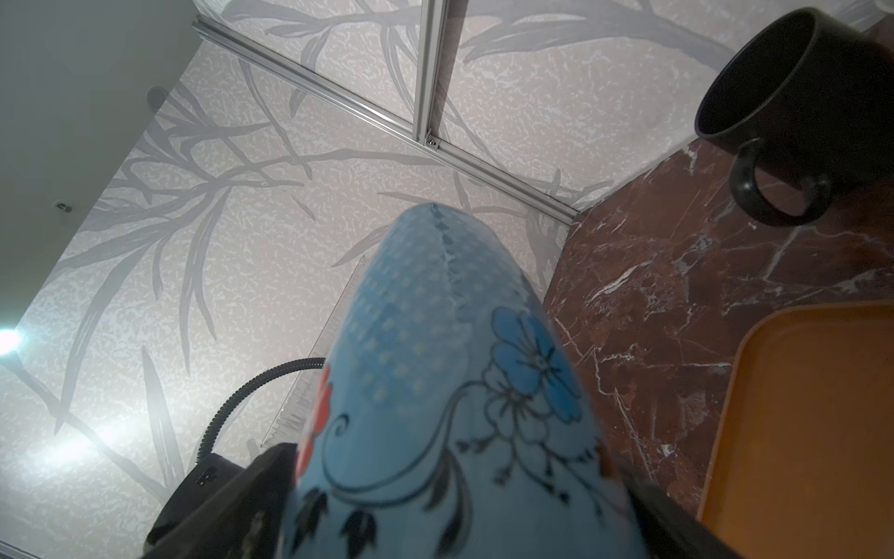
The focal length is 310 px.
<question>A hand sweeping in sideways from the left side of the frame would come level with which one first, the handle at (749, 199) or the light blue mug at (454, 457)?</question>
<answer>the light blue mug</answer>
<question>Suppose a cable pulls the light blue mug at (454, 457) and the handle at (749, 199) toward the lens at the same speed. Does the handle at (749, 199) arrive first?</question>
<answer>no</answer>
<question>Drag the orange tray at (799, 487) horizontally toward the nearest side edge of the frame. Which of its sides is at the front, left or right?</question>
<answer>right</answer>
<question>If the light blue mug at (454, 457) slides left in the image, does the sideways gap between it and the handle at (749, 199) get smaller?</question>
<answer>no</answer>
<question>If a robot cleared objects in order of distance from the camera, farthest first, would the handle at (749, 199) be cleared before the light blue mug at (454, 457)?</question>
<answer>yes</answer>
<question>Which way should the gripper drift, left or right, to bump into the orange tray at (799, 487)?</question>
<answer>right</answer>
